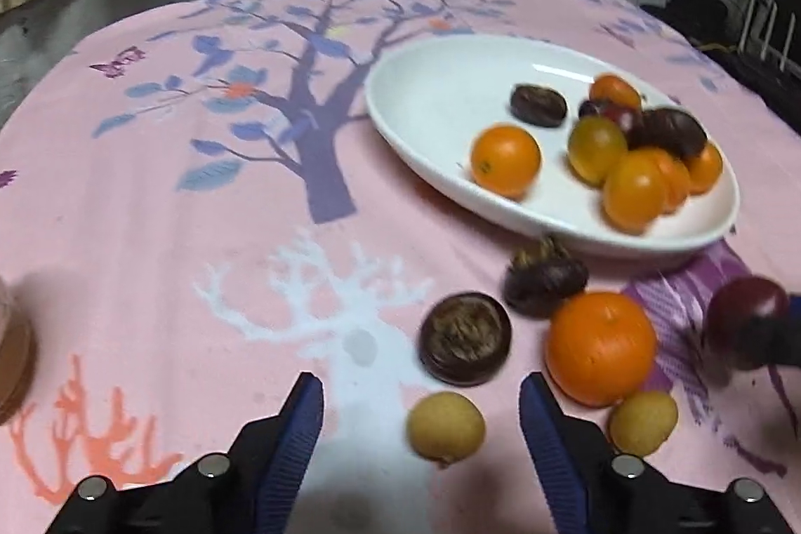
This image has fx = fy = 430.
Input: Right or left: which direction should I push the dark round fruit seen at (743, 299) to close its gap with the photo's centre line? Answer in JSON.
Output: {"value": "left"}
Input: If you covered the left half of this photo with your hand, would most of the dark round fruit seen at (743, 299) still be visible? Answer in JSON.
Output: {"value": "yes"}
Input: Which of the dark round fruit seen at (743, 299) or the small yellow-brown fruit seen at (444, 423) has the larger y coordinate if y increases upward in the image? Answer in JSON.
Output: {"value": "the dark round fruit"}
